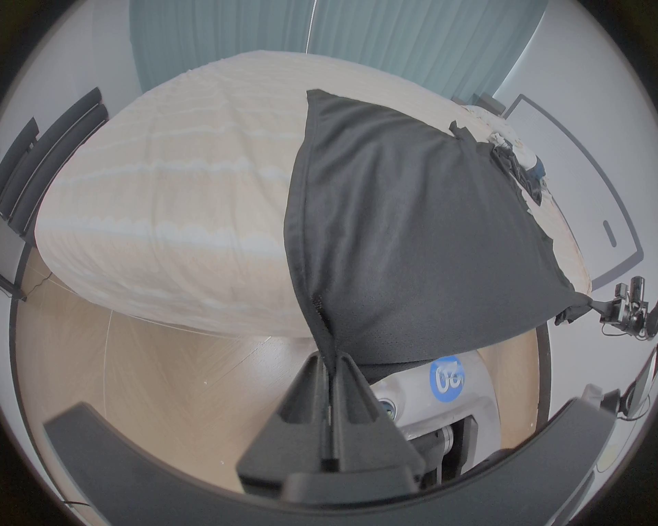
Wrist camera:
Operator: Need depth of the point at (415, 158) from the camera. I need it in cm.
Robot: 21.4 cm
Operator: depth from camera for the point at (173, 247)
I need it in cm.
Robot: 11.5 cm
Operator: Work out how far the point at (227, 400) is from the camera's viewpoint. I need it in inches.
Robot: 15.0 in
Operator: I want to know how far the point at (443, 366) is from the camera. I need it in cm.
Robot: 27.4 cm
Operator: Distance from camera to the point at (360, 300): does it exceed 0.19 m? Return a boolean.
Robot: False
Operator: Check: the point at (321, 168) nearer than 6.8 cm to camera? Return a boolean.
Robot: False
